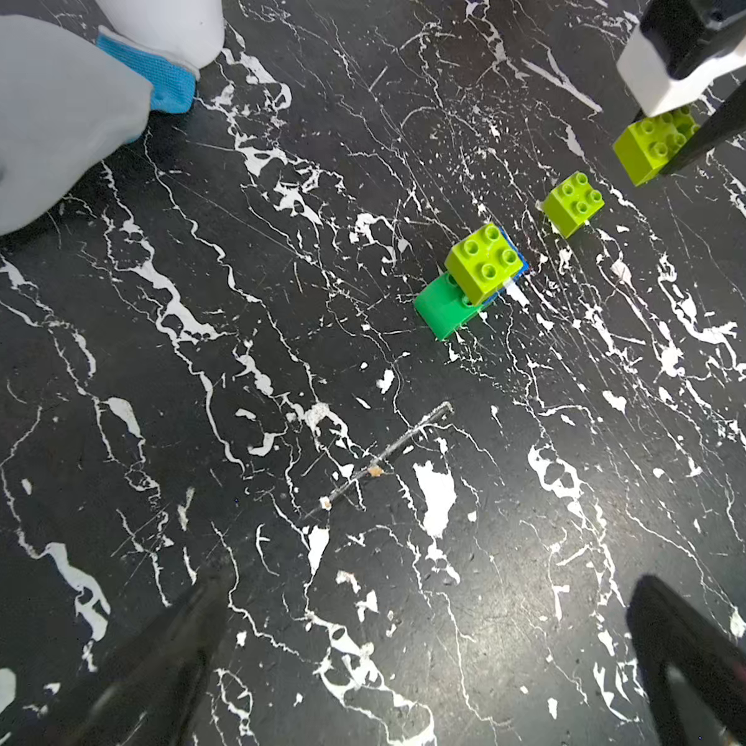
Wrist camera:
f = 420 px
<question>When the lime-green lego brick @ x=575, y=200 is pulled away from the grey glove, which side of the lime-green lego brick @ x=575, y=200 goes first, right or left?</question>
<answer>Right</answer>
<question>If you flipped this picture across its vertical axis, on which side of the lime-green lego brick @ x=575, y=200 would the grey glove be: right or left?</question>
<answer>Right</answer>
